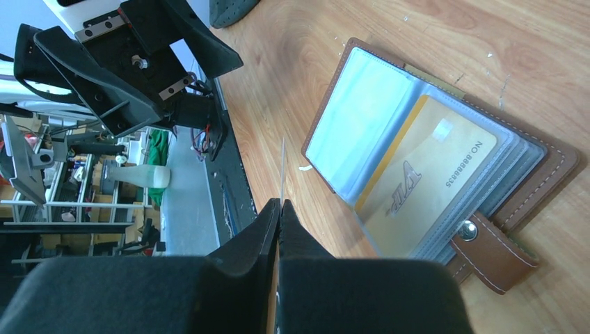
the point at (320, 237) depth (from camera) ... 24.9 centimeters
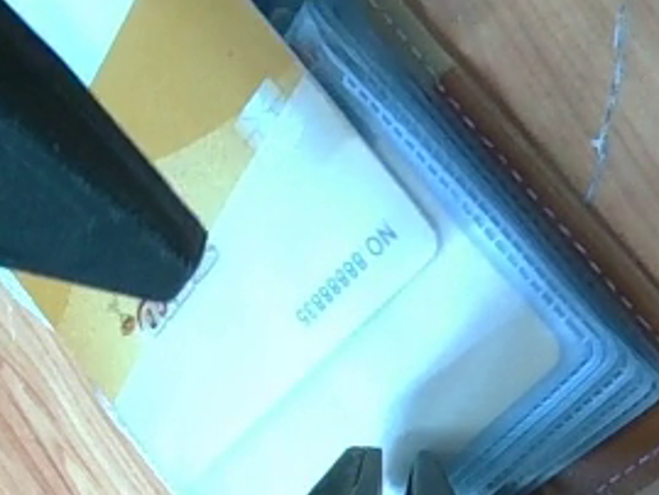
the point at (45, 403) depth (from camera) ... 23.8 centimeters
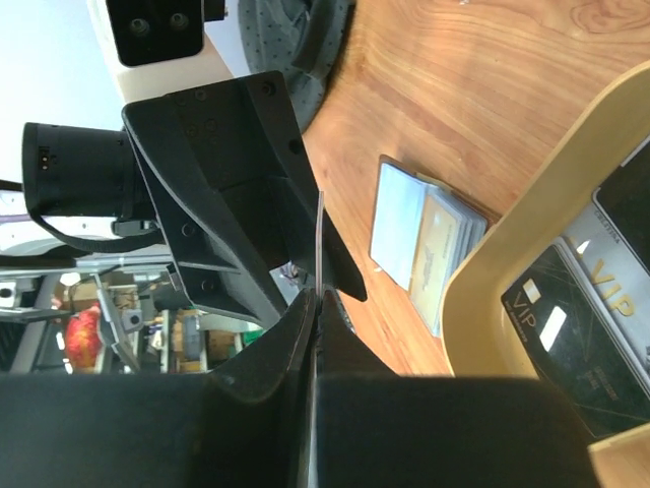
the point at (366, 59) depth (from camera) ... 45.3 centimeters
